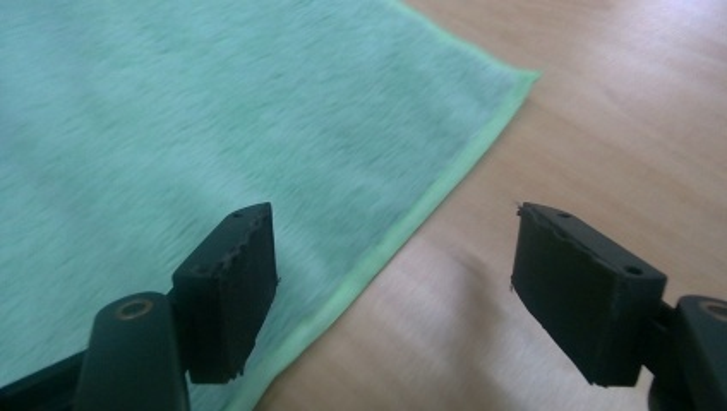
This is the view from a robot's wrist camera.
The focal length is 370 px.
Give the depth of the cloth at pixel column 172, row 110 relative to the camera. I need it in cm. About 14.6 centimetres.
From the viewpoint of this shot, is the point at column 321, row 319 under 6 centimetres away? Nope.
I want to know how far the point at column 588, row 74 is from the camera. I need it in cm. Close to 15.6 centimetres.
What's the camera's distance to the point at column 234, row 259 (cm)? Approximately 7.0 centimetres.
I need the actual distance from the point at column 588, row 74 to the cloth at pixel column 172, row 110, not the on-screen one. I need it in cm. Best guess: 17.1 centimetres.
